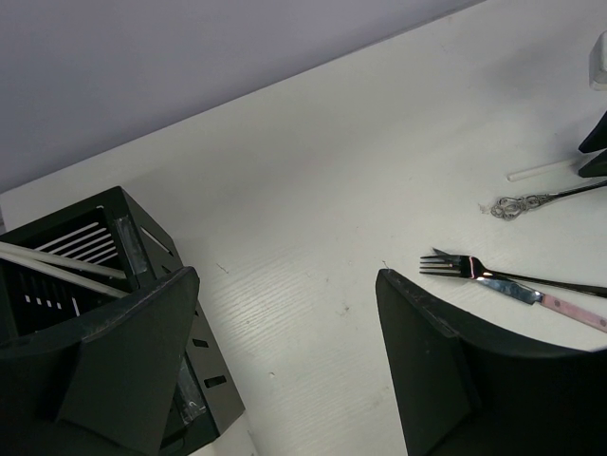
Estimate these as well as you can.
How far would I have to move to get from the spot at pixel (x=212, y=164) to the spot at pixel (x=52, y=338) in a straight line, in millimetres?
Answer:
365
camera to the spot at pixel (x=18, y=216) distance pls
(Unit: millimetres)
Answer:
402
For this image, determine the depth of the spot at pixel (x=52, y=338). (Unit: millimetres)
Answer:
76
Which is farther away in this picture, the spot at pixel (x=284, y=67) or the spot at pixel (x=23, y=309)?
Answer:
spot at pixel (x=284, y=67)
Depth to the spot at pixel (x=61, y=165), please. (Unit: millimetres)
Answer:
427
